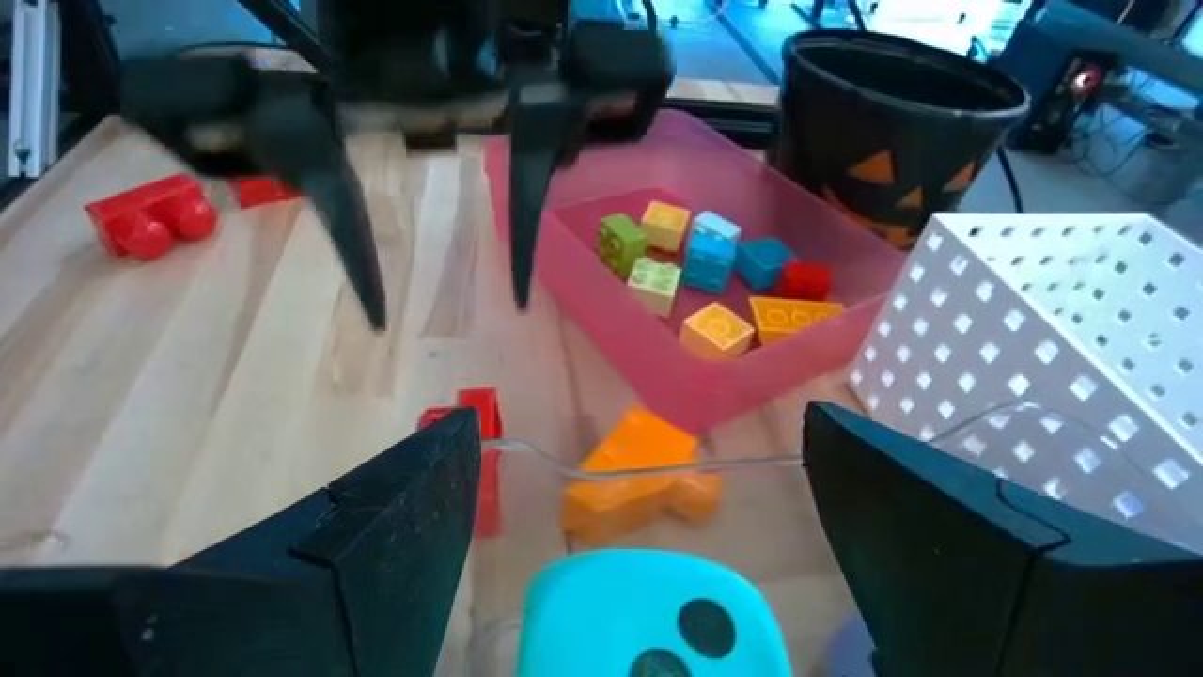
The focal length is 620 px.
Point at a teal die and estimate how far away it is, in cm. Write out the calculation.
Pixel: (647, 612)
Edges: (523, 613), (773, 613)
Apparent size = 773 − 523 = 250 px
Physical size ≈ 7.7 cm
Distance from the camera = focal length × physical size / apparent size = 620 × 7.7 / 250 = 19.1 cm
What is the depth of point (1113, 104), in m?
2.833
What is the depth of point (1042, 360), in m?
0.256
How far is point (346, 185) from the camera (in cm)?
21.3
